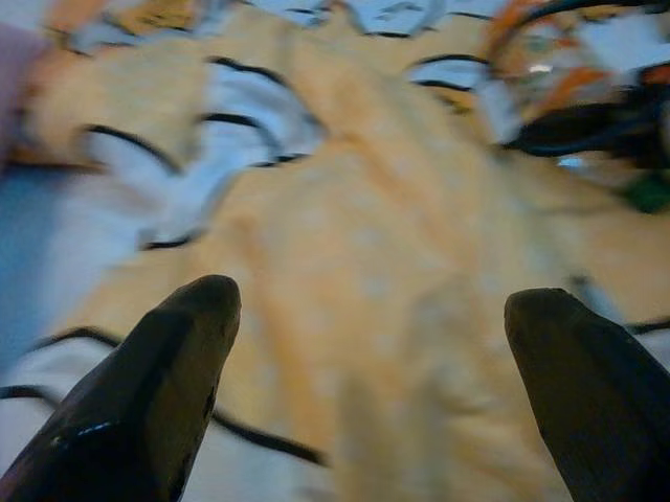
distance from camera to the point at [245, 441], in centimeters? Roughly is fine. Digits only. -> 16
Can you tell me which is farther away, the point at [265, 248] or the point at [146, 230]? -> point at [146, 230]
how far away is the point at [280, 20] from the camera in this shot
Report lengths in centimeters. Roughly is fine. Digits only. -> 28
From the camera, how far is the point at [418, 187], in centimeters? Roughly is fine. Digits only. -> 18
